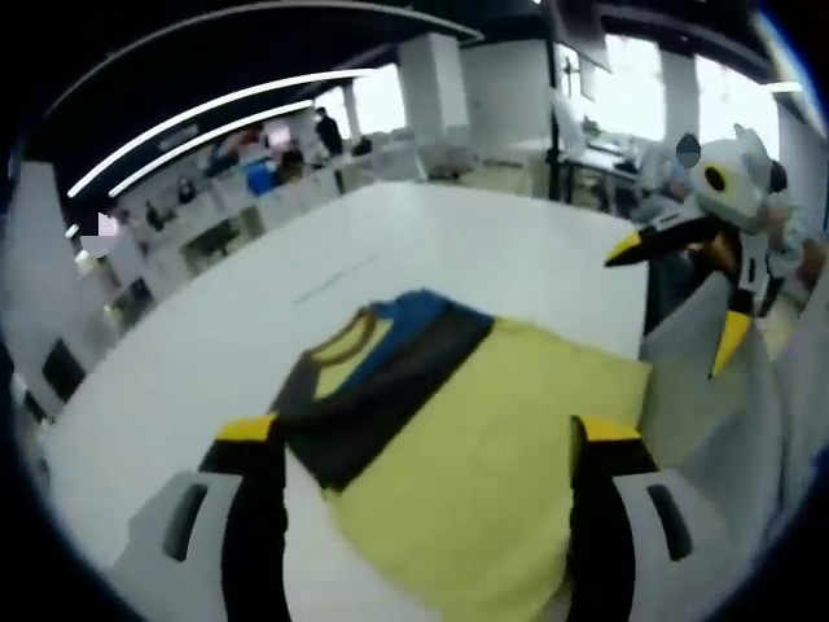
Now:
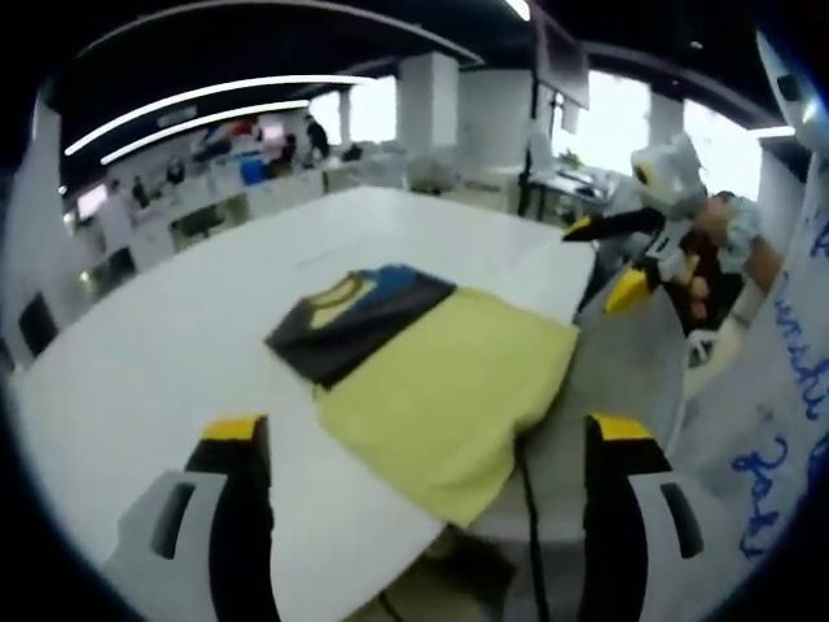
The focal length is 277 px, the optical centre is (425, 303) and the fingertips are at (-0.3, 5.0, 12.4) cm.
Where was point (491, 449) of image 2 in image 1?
[547, 552]
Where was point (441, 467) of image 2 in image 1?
[482, 583]
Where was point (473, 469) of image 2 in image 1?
[524, 576]
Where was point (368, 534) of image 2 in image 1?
out of view
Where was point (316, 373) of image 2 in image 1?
[325, 469]
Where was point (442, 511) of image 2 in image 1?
out of view
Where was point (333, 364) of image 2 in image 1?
[344, 457]
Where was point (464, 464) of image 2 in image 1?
[513, 572]
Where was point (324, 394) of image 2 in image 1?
[336, 497]
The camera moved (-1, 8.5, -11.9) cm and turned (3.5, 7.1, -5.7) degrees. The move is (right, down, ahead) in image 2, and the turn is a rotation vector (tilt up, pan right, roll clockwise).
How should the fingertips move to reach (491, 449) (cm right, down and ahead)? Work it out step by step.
In image 1: (547, 552)
Lens distortion: too large to triangulate
Depth ≈ 25.9 cm
Right of the camera ≈ 7.0 cm
Down from the camera ≈ 15.4 cm
From the fingertips = (right, down, depth) - fingertips = (7.0, 15.4, 25.9) - (-0.3, 5.0, 12.4) = (7.3, 10.4, 13.5) cm
Between the fingers? no
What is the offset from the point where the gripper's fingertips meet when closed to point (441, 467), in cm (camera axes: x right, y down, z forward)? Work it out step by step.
In image 1: (482, 583)
Lens distortion: too large to triangulate
Depth ≈ 24.5 cm
Right of the camera ≈ 1.6 cm
Down from the camera ≈ 16.6 cm
From the fingertips = (right, down, depth) - fingertips = (1.6, 16.6, 24.5) - (-0.3, 5.0, 12.4) = (1.9, 11.6, 12.1) cm
Between the fingers? no
